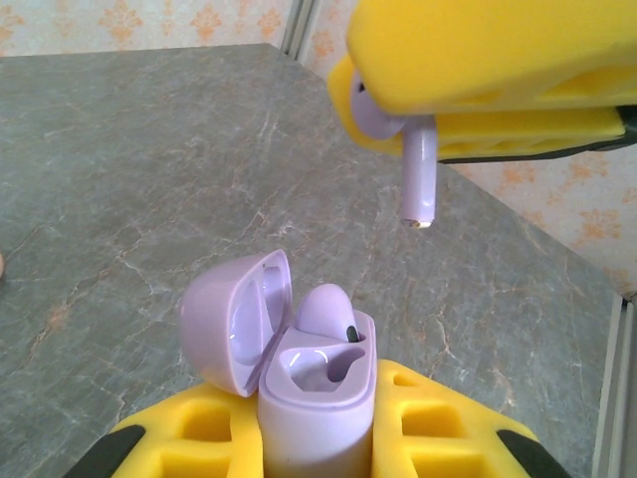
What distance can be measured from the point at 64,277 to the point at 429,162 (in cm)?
29.4

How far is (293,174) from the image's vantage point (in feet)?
1.526

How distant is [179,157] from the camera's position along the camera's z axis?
0.418 metres

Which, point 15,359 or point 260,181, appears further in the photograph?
point 260,181

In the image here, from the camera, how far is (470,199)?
571 millimetres

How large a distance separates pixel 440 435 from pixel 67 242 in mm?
317

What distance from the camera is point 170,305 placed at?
29.3cm

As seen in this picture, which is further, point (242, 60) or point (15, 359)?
point (242, 60)

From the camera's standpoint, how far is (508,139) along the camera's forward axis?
0.266 ft

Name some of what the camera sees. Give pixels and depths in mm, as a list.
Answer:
- lilac charging case (317,403): 60 mm
- lid (232,321): 63 mm

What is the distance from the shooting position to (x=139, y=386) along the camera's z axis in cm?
24.6

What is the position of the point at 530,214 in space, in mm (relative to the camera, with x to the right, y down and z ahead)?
(353, -41, 633)

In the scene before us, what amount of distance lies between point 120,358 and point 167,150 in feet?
0.792

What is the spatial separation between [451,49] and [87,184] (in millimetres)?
373

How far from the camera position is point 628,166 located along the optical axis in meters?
0.532

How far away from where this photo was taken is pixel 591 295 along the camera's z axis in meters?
0.501

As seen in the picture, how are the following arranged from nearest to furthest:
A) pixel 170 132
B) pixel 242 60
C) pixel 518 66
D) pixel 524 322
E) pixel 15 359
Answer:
pixel 518 66
pixel 15 359
pixel 524 322
pixel 170 132
pixel 242 60

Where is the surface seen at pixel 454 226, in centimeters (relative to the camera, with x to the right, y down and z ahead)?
(18.2, -1.7, 50.4)
